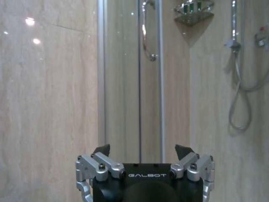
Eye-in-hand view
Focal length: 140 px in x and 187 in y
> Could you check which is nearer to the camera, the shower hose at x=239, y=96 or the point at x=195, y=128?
shower hose at x=239, y=96
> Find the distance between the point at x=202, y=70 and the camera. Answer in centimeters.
112.0
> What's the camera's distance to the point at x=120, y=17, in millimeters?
841
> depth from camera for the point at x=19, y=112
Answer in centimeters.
60.5
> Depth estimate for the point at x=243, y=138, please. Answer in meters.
0.890
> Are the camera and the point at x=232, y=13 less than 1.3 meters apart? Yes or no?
yes
